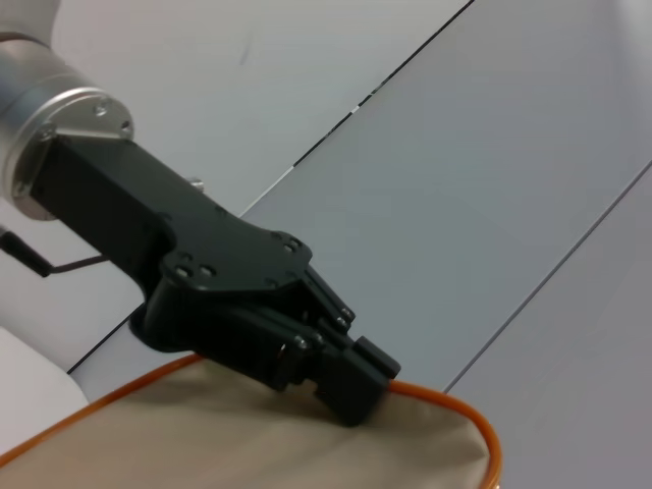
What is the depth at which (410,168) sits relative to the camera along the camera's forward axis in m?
0.770

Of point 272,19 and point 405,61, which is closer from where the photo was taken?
point 272,19

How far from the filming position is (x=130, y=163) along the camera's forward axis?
0.233m

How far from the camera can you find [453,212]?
27.38 inches

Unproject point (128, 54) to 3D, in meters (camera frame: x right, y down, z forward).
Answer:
(-0.223, -0.209, 0.679)

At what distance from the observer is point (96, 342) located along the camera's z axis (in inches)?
30.98

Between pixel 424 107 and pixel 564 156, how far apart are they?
21.8 cm

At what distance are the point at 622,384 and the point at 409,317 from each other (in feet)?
0.664

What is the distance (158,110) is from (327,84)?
241mm

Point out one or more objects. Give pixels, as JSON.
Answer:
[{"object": "orange-edged fabric", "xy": [256, 437]}]

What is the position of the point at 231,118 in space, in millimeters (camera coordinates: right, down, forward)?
(-128, -161, 782)

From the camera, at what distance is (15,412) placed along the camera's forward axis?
533 millimetres

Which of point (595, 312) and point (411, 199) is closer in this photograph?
point (595, 312)

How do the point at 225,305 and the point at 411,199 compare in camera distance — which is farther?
the point at 411,199

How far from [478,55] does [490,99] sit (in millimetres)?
101

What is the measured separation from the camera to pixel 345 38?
2.747 ft

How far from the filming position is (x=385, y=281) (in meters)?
0.669

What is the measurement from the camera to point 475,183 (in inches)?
27.99
